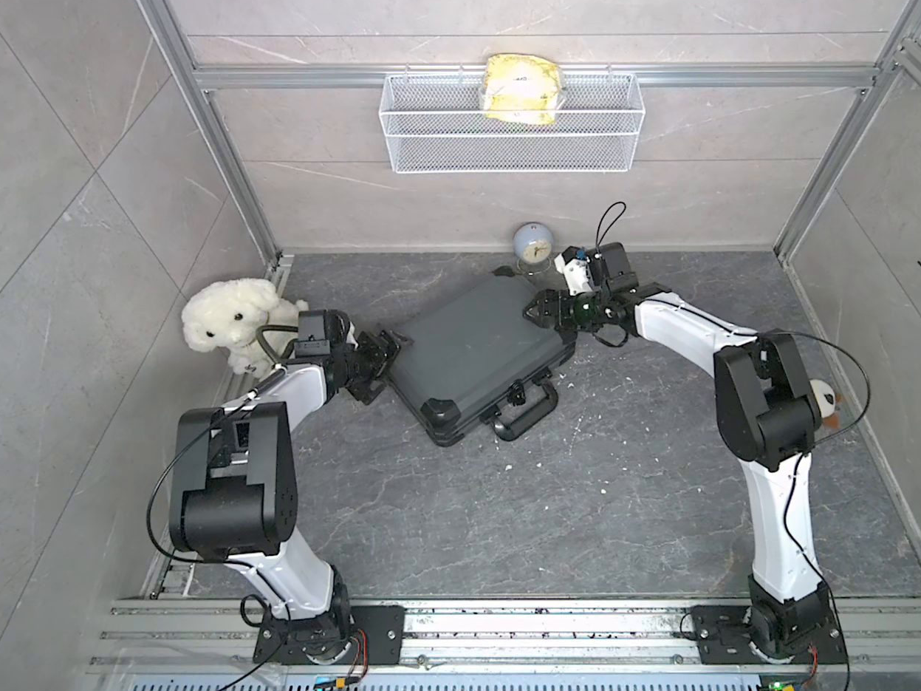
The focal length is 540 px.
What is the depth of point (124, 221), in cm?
80.2
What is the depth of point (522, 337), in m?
0.96
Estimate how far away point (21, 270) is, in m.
0.63
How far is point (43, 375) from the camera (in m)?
0.66
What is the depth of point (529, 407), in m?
0.97
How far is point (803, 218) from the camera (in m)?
1.18
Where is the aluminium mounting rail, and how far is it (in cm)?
(141, 635), 76.5 cm
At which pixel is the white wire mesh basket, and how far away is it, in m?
(423, 127), 0.906 m
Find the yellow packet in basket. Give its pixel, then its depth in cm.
(520, 89), 87.7 cm
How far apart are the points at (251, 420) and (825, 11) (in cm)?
103.4
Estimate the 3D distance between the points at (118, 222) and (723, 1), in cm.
98.7
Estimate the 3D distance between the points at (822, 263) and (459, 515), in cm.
91.4
